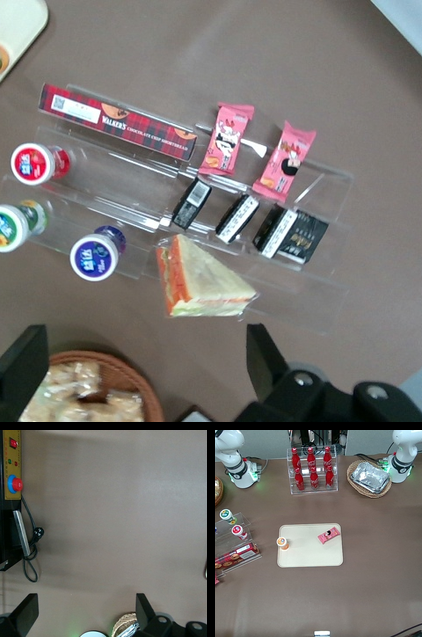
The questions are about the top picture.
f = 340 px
<question>Distance of the sandwich at (201, 279) from the lens?
Options: 79.4 cm | 41.2 cm | 152.9 cm</question>
<answer>41.2 cm</answer>
<question>What would you say the width of the sandwich at (201, 279) is?
Options: 8.8 cm | 13.0 cm</question>
<answer>13.0 cm</answer>
